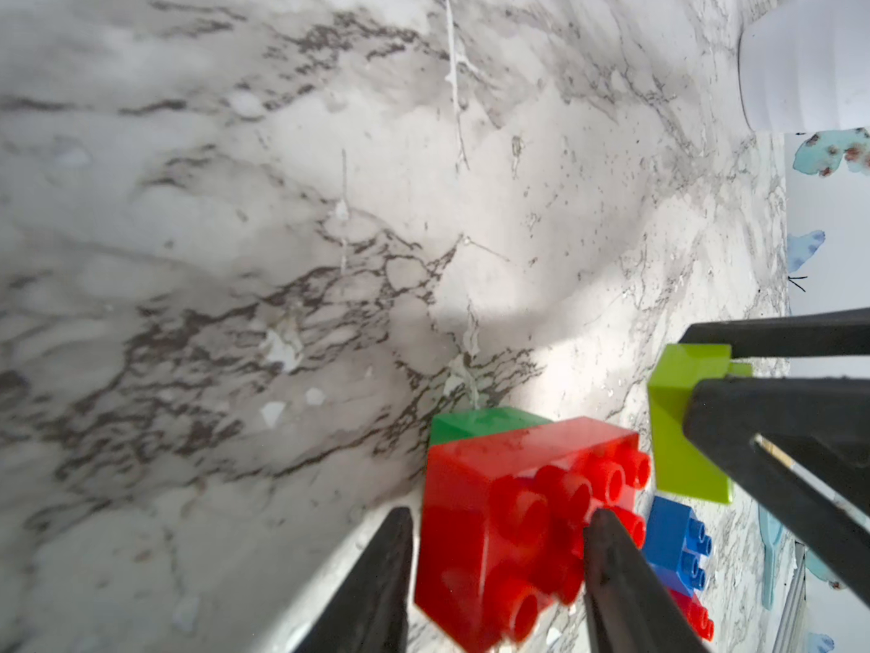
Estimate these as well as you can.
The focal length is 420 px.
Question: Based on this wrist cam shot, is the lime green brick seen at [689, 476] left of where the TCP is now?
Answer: No.

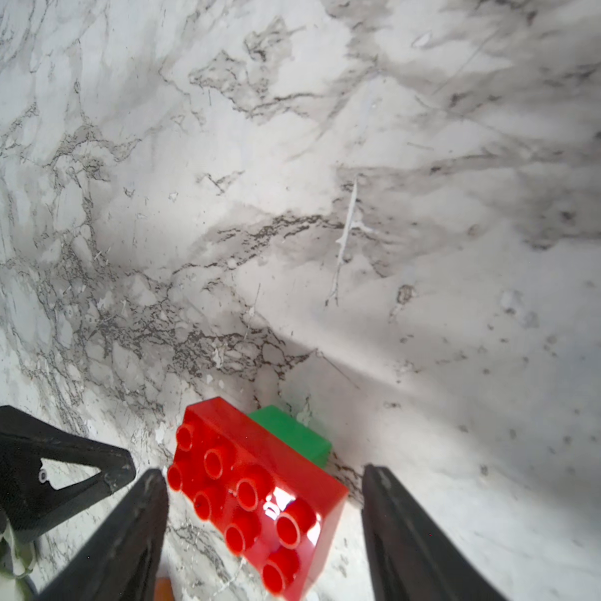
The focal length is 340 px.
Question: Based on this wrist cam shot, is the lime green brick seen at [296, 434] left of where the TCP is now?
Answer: No.

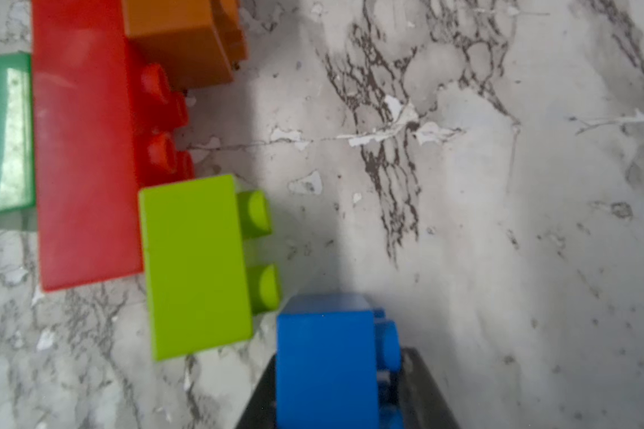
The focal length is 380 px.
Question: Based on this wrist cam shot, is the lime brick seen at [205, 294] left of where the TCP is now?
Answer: Yes.

